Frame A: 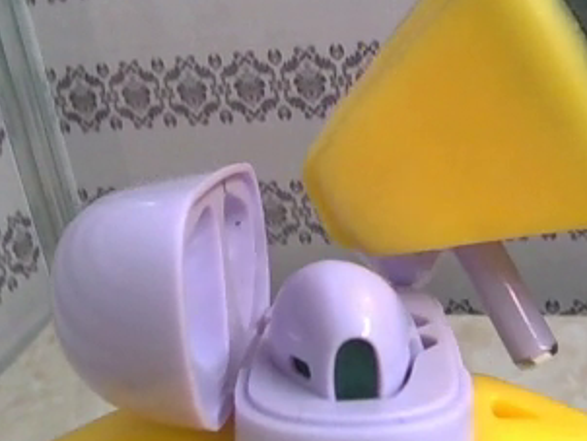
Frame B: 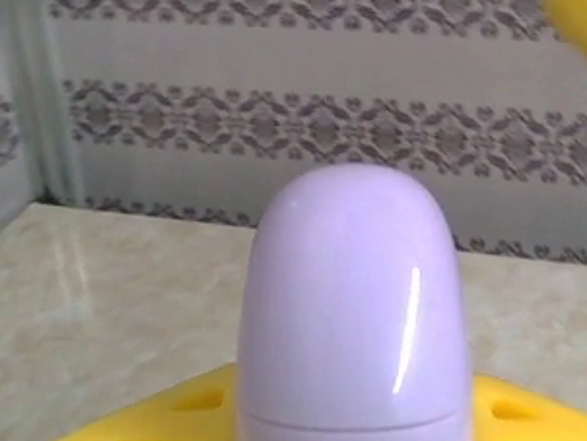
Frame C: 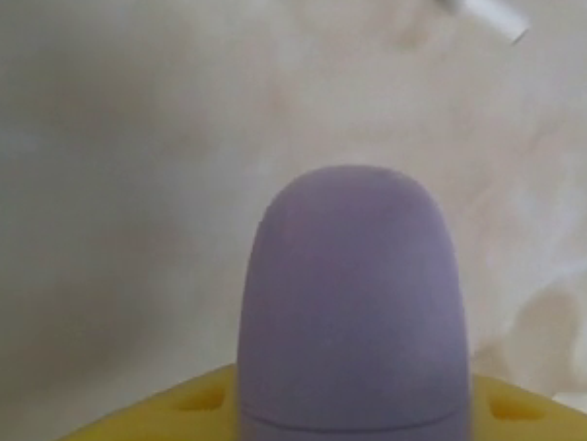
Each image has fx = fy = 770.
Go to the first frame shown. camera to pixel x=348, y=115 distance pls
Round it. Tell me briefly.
The estimated depth of pixel x=348, y=115 from the camera is 4 inches.
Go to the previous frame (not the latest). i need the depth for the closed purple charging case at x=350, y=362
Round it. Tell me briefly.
The range from the camera to the closed purple charging case at x=350, y=362 is 2 inches.
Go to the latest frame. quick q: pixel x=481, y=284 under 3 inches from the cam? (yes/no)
no
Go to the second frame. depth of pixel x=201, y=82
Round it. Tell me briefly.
From where the picture was taken, pixel x=201, y=82 is about 29 inches away.
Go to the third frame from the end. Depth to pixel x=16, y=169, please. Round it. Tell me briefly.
The z-distance from the camera to pixel x=16, y=169 is 31 inches.
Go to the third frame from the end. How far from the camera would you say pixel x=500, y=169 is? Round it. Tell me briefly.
Relative to the camera, pixel x=500, y=169 sits at a depth of 3 inches.
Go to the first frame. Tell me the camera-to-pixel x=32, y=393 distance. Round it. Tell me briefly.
The distance from the camera to pixel x=32, y=393 is 27 inches.
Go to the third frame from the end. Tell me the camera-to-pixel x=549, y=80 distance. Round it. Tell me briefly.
From the lens, pixel x=549, y=80 is about 3 inches away.
